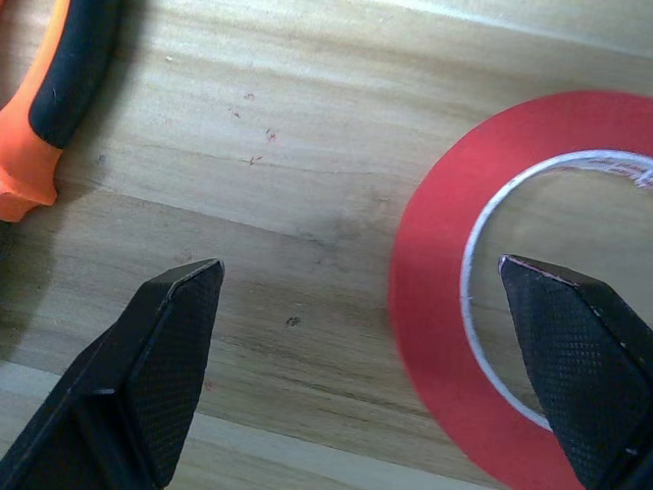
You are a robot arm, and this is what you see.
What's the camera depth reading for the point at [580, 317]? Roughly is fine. 0.07 m
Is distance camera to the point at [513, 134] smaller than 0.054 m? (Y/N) N
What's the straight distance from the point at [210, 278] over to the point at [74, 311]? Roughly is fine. 0.06 m
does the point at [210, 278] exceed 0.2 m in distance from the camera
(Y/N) N
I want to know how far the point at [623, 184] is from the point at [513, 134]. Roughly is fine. 0.04 m
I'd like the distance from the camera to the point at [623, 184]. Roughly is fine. 0.12 m
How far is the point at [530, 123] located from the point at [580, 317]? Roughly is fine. 0.07 m
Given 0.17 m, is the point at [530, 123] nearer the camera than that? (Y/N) Y
